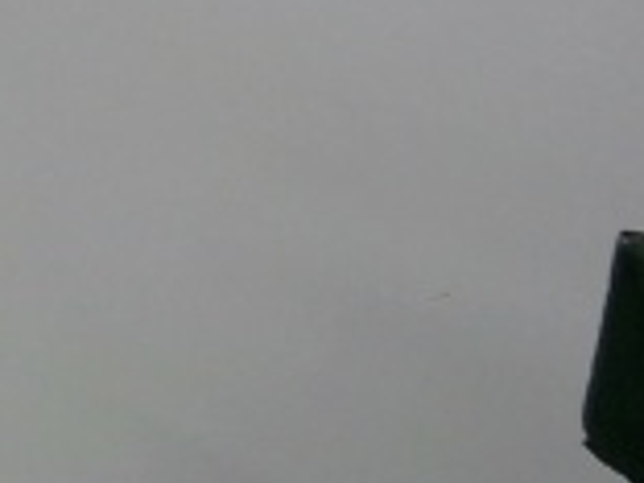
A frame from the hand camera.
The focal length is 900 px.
**Which one is farther, camera-wise: point (125, 443) or point (154, 63)?**
Point (154, 63)

**how much behind point (150, 241) is point (22, 22)
(Unit: centimeters)**
9.3 cm

**Not the pixel distance, the real one: how far is point (580, 274) from point (117, 464)? (Unit: centimeters)**
14.6 cm

**Which lies at the greater depth: point (580, 274) or point (117, 464)?**
Point (580, 274)

**Depth of point (522, 229) from the viewer? (Unit: centimeters)**
30.0 cm

**What is the direct line distance between point (150, 241) and point (154, 63)? (Unit: centimeters)**
10.3 cm

